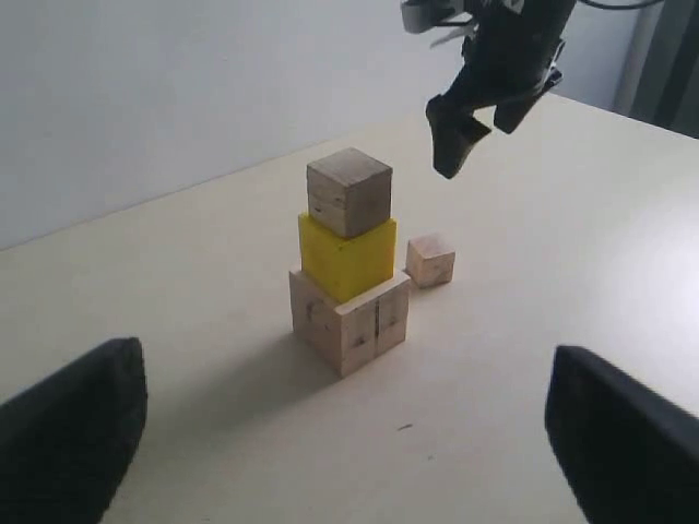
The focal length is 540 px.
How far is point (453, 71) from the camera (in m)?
1.008
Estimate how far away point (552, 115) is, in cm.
96.5
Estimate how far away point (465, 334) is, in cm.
52.8
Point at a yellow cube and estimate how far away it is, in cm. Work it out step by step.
Location: (345, 266)
Edge pixels: (302, 256), (393, 263)
Apparent size = sqrt((393 - 302)^2 + (263 - 256)^2) = 91 px
Real size ≈ 8.0 cm
Distance from the camera = focal length * real size / apparent size = 540 * 8.0 / 91 = 47.5 cm
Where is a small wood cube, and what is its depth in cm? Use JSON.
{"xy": [347, 182], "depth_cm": 40.3}
